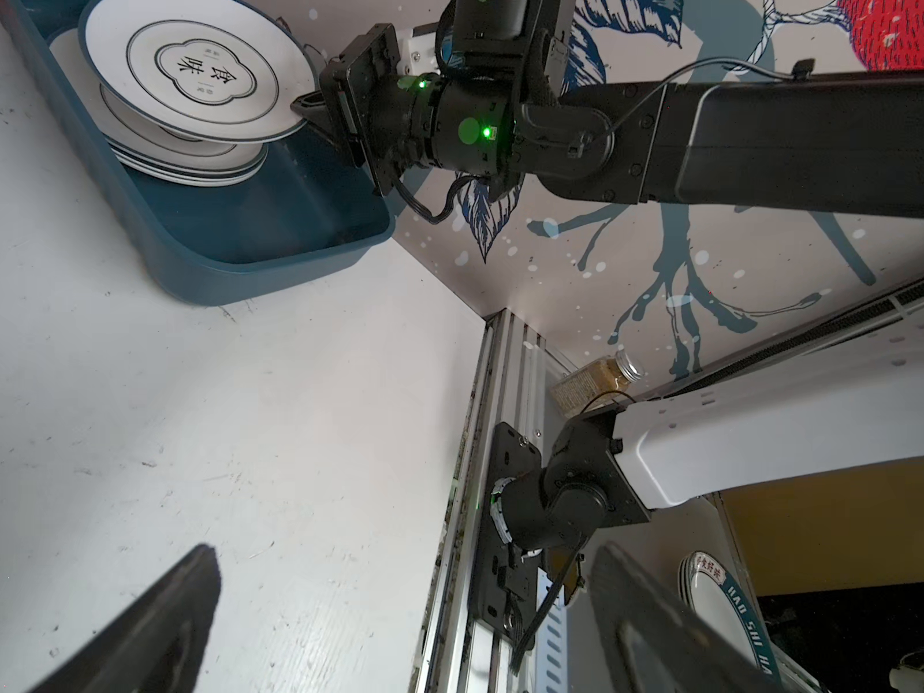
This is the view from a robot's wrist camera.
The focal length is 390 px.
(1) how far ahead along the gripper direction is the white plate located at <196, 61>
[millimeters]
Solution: approximately 342 millimeters
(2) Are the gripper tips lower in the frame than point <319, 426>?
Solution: yes
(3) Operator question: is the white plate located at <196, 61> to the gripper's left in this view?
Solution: yes
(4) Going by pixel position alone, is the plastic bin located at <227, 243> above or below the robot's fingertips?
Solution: above
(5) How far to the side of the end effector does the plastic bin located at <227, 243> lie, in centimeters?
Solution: 16.0 centimeters left
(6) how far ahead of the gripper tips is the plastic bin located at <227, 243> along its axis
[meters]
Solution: approximately 0.302 meters
